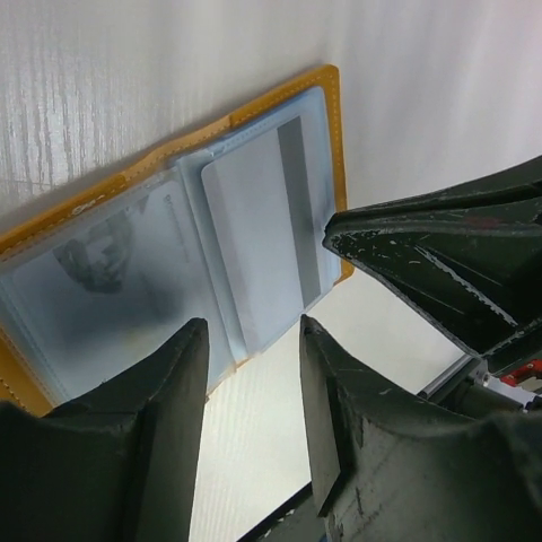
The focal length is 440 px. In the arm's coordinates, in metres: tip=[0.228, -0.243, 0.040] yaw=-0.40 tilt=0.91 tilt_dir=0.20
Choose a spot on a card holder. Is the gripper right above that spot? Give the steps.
Card holder: at (69, 298)
Where the gripper would land: (210, 308)
Error right in the picture ≈ -0.050 m
Error up in the picture ≈ 0.022 m
Picture right, in the arm's axes = (cos(yaw), sin(yaw)) = (cos(-0.40), sin(-0.40)) = (0.921, -0.389)
Picture up, in the arm's axes = (-sin(yaw), cos(yaw)) = (0.389, 0.921)
Move = error right × picture right + error up × picture up = -0.050 × (0.921, -0.389) + 0.022 × (0.389, 0.921) = (-0.037, 0.040) m
Goal = tip + move = (0.228, -0.243) + (-0.037, 0.040) = (0.191, -0.203) m
Length of the move = √((-0.037)² + 0.040²) = 0.054 m
Lined up (within 0.02 m)? 0.054 ≥ 0.02, so no
